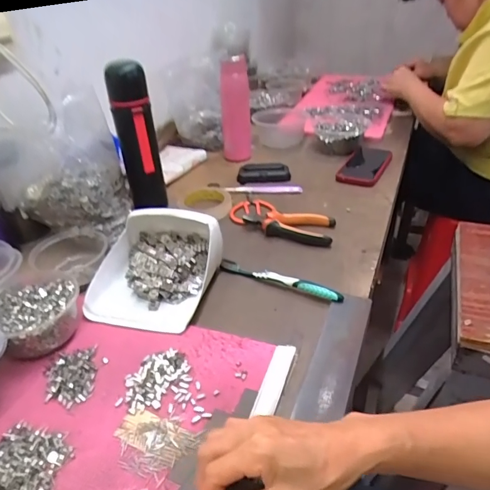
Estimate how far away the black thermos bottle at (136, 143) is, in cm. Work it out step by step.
Edges: (121, 59), (151, 207)
Actual size across the line of sight ≈ 25.6 cm
Apparent size = √((151 − 121)² + (207 − 59)²) = 151 px
Focal length ≈ 420 px
Distance from the camera = focal length × actual size / apparent size = 420 × 25.6 / 151 = 71.2 cm
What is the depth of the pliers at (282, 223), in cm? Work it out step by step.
Edges: (229, 213), (332, 238)
Actual size across the line of sight ≈ 17.9 cm
Apparent size = √((332 − 229)² + (238 − 213)²) = 106 px
Distance from the camera = focal length × actual size / apparent size = 420 × 17.9 / 106 = 70.9 cm
